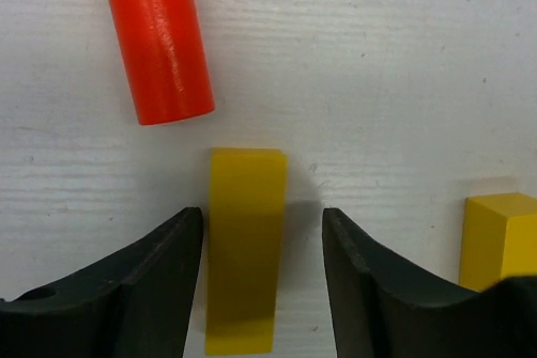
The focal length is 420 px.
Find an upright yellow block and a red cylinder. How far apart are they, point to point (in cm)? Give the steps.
Upright yellow block: pixel (509, 235), depth ≈ 14.8 cm
Red cylinder: pixel (156, 27), depth ≈ 11.3 cm
Offset in the image plane ≈ 13.2 cm
Depth offset = 14.8 − 11.3 = 3.5 cm
Total distance = √(offset in the image plane² + depth offset²) = √(13.2² + 3.5²) = 13.7 cm
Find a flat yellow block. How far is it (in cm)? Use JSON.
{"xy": [244, 262], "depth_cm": 14.6}
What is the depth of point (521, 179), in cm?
17.1
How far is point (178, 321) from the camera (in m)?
0.116
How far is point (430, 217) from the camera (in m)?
0.168
